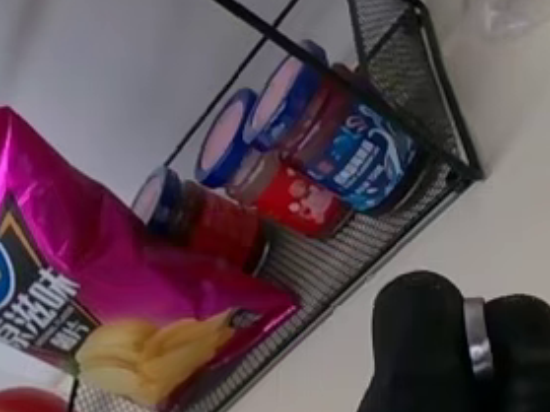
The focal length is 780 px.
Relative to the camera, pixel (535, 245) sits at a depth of 12 in.
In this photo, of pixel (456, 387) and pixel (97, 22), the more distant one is pixel (97, 22).
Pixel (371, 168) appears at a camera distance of 15 in.
